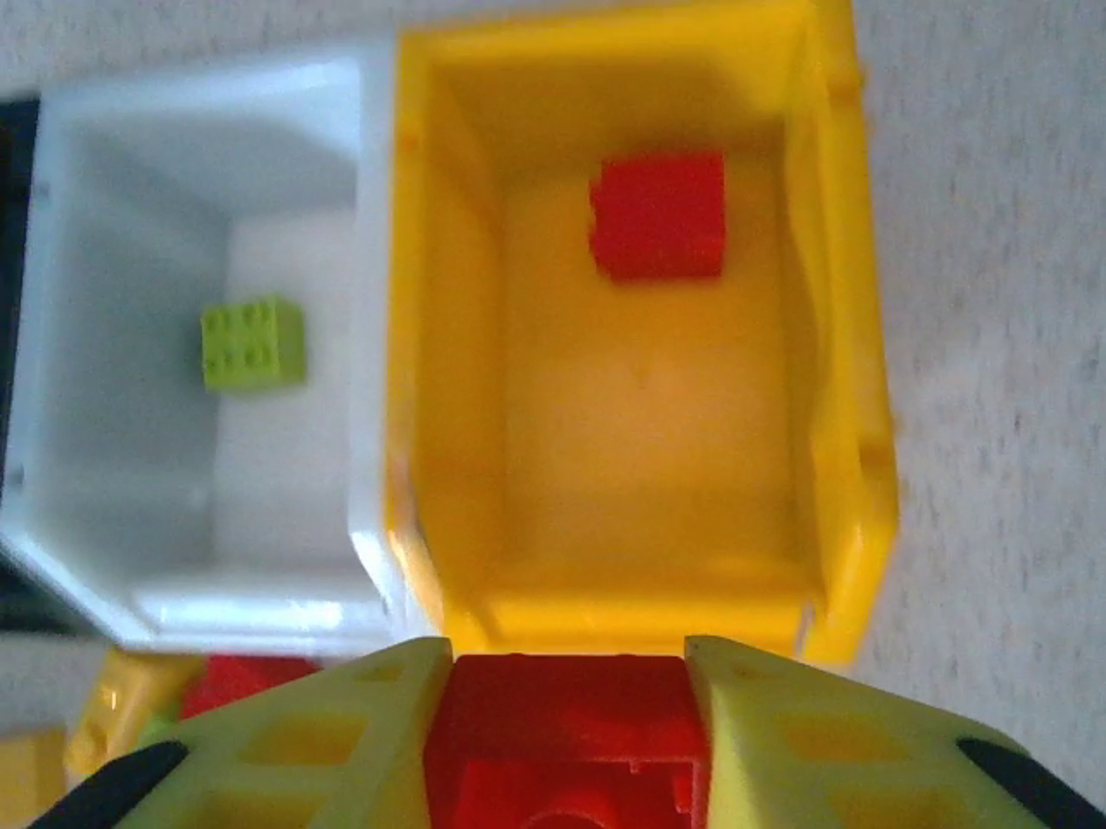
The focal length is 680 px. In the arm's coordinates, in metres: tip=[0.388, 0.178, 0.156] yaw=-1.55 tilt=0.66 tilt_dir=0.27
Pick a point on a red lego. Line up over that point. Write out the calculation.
Red lego: at (567, 734)
Going straight down, the gripper lands at: (565, 672)
Error right in the picture ≈ 0.003 m
Error up in the picture ≈ -0.003 m
Picture right, in the arm's axes = (cos(yaw), sin(yaw)) = (cos(-1.55), sin(-1.55)) = (0.021, -1.000)
Picture up, in the arm's axes = (-sin(yaw), cos(yaw)) = (1.000, 0.021)
Move = error right × picture right + error up × picture up = 0.003 × (0.021, -1.000) + (-0.003) × (1.000, 0.021) = (-0.003, -0.003) m
New position = tip + move = (0.388, 0.178) + (-0.003, -0.003) = (0.385, 0.175) m
Distance to move = √((-0.003)² + (-0.003)²) = 0.004 m
Lined up before the move (within 0.02 m)? 0.004 < 0.02, so yes
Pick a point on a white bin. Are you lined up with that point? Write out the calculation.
White bin: at (104, 570)
Going straight down, the gripper lands at: (565, 672)
Error right in the picture ≈ -0.170 m
Error up in the picture ≈ 0.011 m
Picture right, in the arm's axes = (cos(yaw), sin(yaw)) = (cos(-1.55), sin(-1.55)) = (0.021, -1.000)
Picture up, in the arm's axes = (-sin(yaw), cos(yaw)) = (1.000, 0.021)
Move = error right × picture right + error up × picture up = -0.170 × (0.021, -1.000) + 0.011 × (1.000, 0.021) = (0.007, 0.170) m
New position = tip + move = (0.388, 0.178) + (0.007, 0.170) = (0.395, 0.348) m
Distance to move = √(0.007² + 0.170²) = 0.170 m
Lined up (within 0.02 m)? 0.170 ≥ 0.02, so no
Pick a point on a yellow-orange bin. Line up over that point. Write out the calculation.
Yellow-orange bin: at (842, 346)
Going straight down, the gripper lands at: (565, 672)
Error right in the picture ≈ 0.053 m
Error up in the picture ≈ 0.062 m
Picture right, in the arm's axes = (cos(yaw), sin(yaw)) = (cos(-1.55), sin(-1.55)) = (0.021, -1.000)
Picture up, in the arm's axes = (-sin(yaw), cos(yaw)) = (1.000, 0.021)
Move = error right × picture right + error up × picture up = 0.053 × (0.021, -1.000) + 0.062 × (1.000, 0.021) = (0.063, -0.052) m
New position = tip + move = (0.388, 0.178) + (0.063, -0.052) = (0.451, 0.126) m
Distance to move = √(0.063² + (-0.052)²) = 0.082 m
Lined up before the move (within 0.02 m)? 0.082 ≥ 0.02, so no
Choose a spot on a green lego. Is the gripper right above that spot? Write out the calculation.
Green lego: at (254, 342)
Going straight down, the gripper lands at: (565, 672)
Error right in the picture ≈ -0.140 m
Error up in the picture ≈ 0.093 m
Picture right, in the arm's axes = (cos(yaw), sin(yaw)) = (cos(-1.55), sin(-1.55)) = (0.021, -1.000)
Picture up, in the arm's axes = (-sin(yaw), cos(yaw)) = (1.000, 0.021)
Move = error right × picture right + error up × picture up = -0.140 × (0.021, -1.000) + 0.093 × (1.000, 0.021) = (0.090, 0.142) m
New position = tip + move = (0.388, 0.178) + (0.090, 0.142) = (0.478, 0.320) m
Distance to move = √(0.090² + 0.142²) = 0.168 m
Lined up (within 0.02 m)? 0.168 ≥ 0.02, so no
